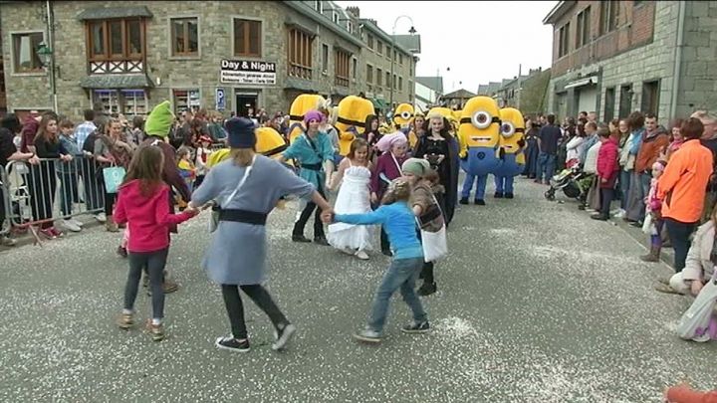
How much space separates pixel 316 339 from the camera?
4.30m

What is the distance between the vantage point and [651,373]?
3.82m

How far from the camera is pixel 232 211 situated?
12.5ft

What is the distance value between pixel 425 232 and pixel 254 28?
81.2ft

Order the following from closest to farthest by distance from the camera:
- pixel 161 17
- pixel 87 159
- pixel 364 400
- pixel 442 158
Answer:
pixel 364 400 < pixel 442 158 < pixel 87 159 < pixel 161 17

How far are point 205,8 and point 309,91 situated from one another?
689 cm

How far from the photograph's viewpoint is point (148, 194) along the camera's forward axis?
4.32 metres

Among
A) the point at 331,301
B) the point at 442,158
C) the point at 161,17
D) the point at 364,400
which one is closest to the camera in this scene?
the point at 364,400

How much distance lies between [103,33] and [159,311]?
2768 cm

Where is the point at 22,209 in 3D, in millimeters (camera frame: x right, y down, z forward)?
(-4476, 106, 7566)

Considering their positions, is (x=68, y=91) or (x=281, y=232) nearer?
(x=281, y=232)

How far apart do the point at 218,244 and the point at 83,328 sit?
1.55 m

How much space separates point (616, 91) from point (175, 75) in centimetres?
2075

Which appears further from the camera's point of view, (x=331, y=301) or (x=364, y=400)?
(x=331, y=301)

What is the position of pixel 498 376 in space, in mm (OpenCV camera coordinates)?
(923, 1157, 3750)

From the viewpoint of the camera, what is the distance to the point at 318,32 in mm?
33125

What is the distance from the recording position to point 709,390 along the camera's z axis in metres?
3.61

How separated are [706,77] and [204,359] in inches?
366

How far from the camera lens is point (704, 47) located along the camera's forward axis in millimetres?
7527

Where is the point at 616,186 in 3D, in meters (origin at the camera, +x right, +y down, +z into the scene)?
(4.86, -0.28, 10.70)

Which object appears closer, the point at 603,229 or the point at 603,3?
the point at 603,3

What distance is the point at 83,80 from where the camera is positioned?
28.0m

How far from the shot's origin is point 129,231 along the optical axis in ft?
14.3
